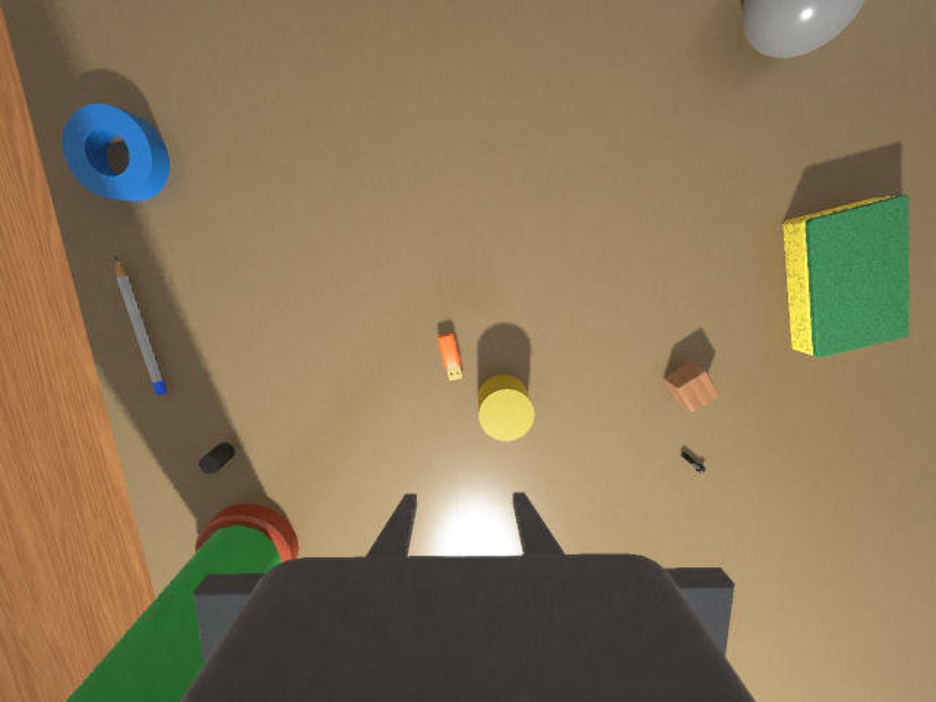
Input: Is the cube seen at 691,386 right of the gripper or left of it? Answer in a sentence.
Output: With the gripper as reference, the cube seen at 691,386 sits to the right.
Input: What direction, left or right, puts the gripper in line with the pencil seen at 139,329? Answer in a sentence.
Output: Relative to the gripper, the pencil seen at 139,329 is on the left.
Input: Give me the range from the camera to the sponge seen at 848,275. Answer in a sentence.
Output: The distance between the lens and the sponge seen at 848,275 is 31.6 cm.
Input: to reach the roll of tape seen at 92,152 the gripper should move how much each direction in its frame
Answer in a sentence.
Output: My fingers reach the roll of tape seen at 92,152 once I move 27.5 cm to the left, 16.2 cm up and 20.5 cm forward.
